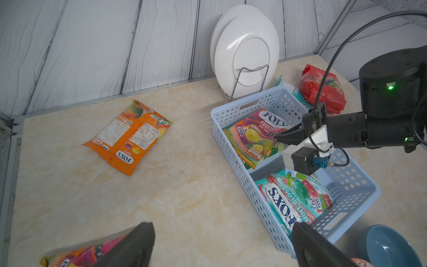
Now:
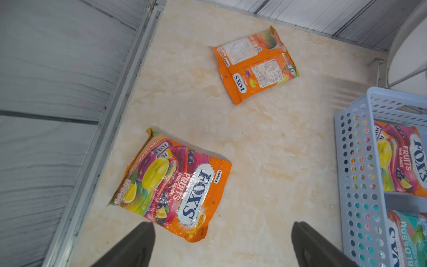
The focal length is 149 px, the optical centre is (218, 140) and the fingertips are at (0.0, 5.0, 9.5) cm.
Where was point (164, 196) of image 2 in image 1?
out of view
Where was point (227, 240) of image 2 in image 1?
out of view
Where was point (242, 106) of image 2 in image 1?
[138, 172]
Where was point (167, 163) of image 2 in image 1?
out of view
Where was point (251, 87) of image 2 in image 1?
[136, 154]
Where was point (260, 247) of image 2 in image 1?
out of view
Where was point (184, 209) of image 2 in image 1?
out of view
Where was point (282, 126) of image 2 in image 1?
[178, 165]
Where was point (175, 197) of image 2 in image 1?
out of view
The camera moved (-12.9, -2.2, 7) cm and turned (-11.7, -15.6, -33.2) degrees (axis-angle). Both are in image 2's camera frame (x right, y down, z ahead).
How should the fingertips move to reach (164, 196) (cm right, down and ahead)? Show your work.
In image 1: out of view, so can't triangulate
Depth ≈ 23.6 cm
Right of the camera ≈ -8.6 cm
Down from the camera ≈ 8.3 cm
Offset = (right, down, depth) - fingertips = (-8.6, 8.3, 23.6) - (0.0, 5.0, 9.5) = (-8.6, 3.3, 14.1) cm
Between the fingers? no
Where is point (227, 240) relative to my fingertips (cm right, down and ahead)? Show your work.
In image 1: out of view, so can't triangulate
Depth ≈ 25.1 cm
Right of the camera ≈ 1.5 cm
Down from the camera ≈ 15.7 cm
Offset = (right, down, depth) - fingertips = (1.5, 15.7, 25.1) - (0.0, 5.0, 9.5) = (1.5, 10.7, 15.6) cm
Between the fingers? no
